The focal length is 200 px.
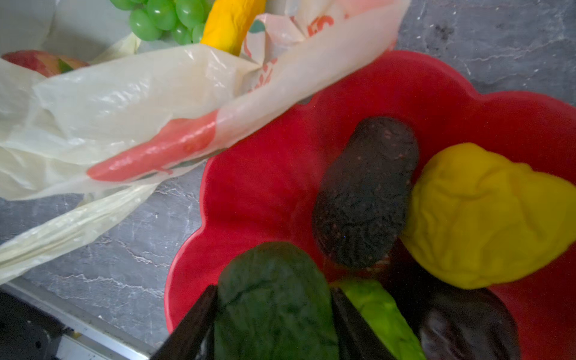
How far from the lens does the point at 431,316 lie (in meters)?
0.109

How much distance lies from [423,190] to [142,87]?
14.9cm

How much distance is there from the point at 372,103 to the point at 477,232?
79 mm

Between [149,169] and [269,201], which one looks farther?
[269,201]

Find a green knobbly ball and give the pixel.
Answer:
(274,298)

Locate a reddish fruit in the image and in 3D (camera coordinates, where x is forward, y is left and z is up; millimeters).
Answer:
(40, 62), at (129, 151, 71)

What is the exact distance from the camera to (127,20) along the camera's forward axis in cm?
17.9

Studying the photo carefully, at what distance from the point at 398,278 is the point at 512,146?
0.099 metres

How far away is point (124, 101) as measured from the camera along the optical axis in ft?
0.305

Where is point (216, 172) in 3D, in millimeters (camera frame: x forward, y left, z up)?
(118, 35, 4)

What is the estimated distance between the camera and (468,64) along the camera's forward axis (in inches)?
5.86

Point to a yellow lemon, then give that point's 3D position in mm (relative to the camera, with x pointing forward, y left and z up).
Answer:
[486, 215], at (88, -92, -14)

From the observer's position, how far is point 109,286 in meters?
0.182

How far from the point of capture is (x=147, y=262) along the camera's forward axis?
178 mm

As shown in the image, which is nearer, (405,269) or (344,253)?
(344,253)

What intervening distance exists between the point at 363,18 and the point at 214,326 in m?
0.113

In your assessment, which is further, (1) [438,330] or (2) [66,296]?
(2) [66,296]

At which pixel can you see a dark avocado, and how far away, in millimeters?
(364,193), 105 millimeters

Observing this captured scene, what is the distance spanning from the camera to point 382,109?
4.80 inches

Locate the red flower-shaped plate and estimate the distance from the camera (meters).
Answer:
(264, 174), 0.140 meters

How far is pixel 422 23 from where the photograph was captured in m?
0.152

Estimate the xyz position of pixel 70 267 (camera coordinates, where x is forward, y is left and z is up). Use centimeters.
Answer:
(18.7, 19.0, -7.5)
